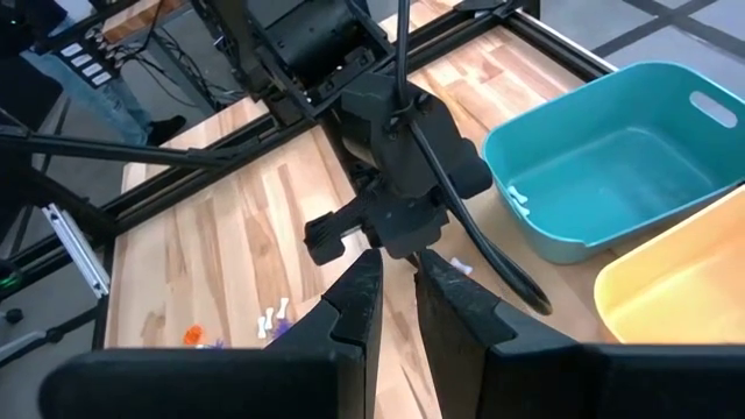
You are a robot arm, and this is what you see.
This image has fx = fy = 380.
In the left-right direction, the small white plastic bone near [283, 300] is displaced from the claw by 4 inches left.
To line the gripper up with the small white plastic bone near [283, 300] in its own frame, it must move 8 inches down.
The left/right gap between the gripper fingers and the teal bin near [619, 155] measures 10 inches right.
The fingertips would draw even with the teal bin near [619, 155] after a forward move of 12 inches.
The forward distance from the fingertips along the tool axis to the small white plastic bone near [283, 300] is 11 inches.
